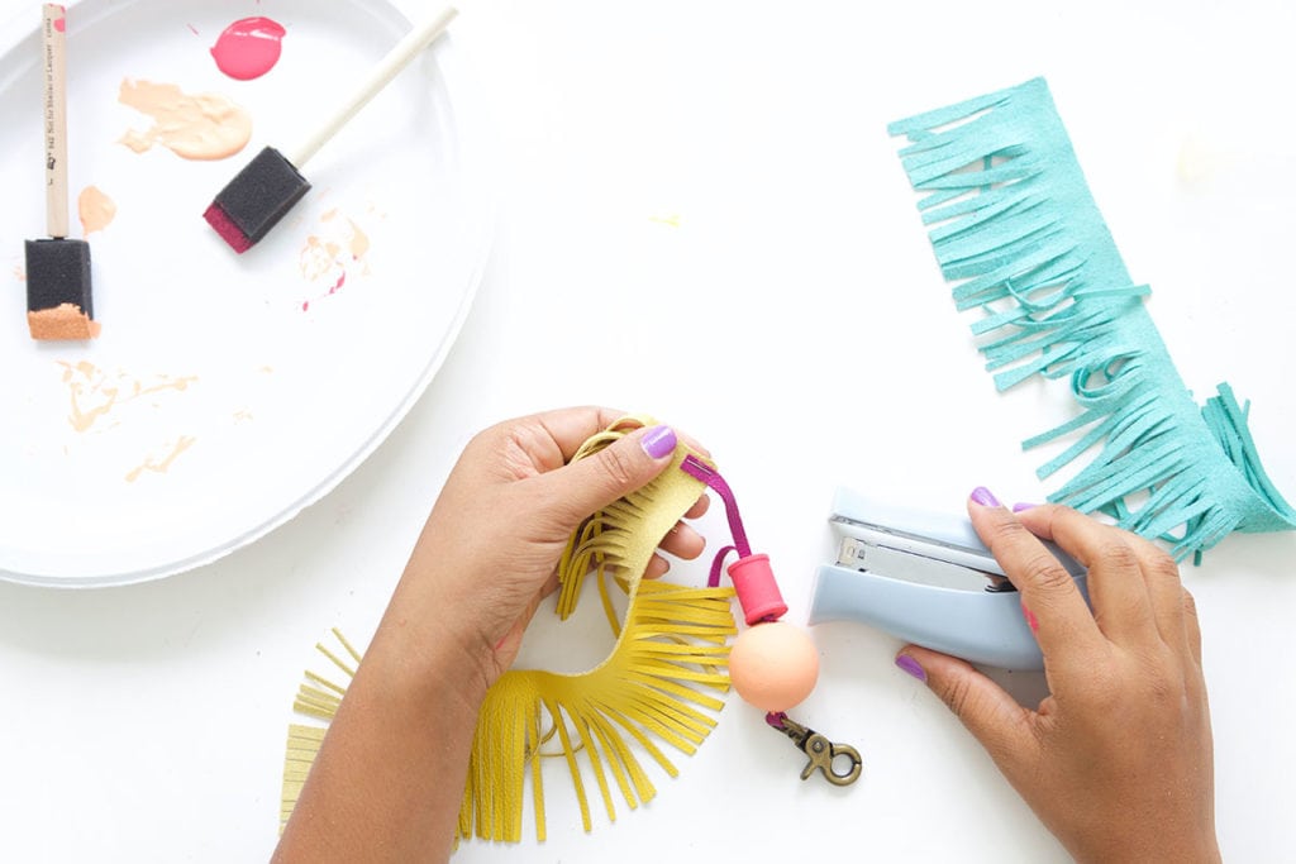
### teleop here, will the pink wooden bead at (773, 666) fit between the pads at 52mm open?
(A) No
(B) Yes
B

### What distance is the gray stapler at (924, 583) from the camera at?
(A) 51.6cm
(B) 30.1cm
A

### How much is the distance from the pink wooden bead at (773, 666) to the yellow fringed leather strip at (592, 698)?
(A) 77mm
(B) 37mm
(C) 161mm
A

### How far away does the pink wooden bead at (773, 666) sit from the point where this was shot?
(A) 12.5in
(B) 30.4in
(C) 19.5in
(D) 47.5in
C

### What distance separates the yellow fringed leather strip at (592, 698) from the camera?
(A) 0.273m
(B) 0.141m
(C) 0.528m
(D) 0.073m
C

